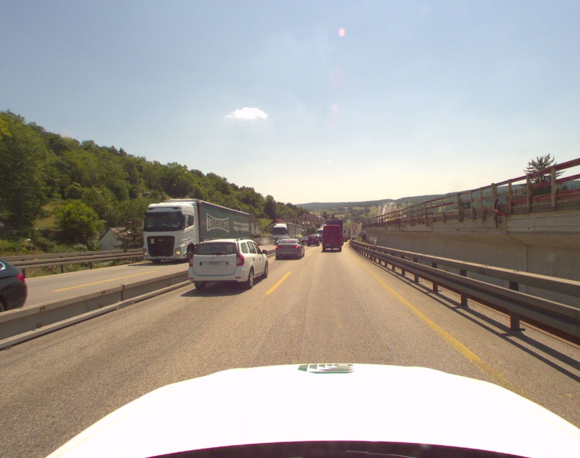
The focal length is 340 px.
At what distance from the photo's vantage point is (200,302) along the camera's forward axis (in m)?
8.35

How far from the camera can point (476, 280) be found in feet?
18.7

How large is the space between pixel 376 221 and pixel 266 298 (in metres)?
47.2

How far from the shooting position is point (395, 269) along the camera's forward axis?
49.1 feet

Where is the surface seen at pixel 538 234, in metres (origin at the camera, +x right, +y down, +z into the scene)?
(9.45, 0.20, 11.96)

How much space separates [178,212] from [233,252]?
14086 mm

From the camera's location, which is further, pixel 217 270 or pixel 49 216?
pixel 49 216

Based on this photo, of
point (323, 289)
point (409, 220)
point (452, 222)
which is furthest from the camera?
point (409, 220)

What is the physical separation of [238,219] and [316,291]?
2436 cm

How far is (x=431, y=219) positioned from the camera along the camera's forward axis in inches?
957

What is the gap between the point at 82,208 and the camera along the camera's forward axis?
7485 centimetres

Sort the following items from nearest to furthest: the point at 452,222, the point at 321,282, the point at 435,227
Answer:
the point at 321,282
the point at 452,222
the point at 435,227

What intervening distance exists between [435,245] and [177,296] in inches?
897

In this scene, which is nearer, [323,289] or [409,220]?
[323,289]

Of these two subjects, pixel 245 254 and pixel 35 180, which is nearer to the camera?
pixel 245 254

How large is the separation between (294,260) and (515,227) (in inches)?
498

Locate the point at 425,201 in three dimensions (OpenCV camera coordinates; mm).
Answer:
(10290, -2003, 24713)

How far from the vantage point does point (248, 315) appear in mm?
6793

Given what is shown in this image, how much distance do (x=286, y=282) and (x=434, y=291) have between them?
4.88 meters

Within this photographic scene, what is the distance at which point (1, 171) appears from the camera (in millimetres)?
66483

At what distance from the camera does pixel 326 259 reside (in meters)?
22.6

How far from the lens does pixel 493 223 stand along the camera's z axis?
15.2 meters

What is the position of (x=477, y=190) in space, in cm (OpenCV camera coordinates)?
(966, -195, 1649)
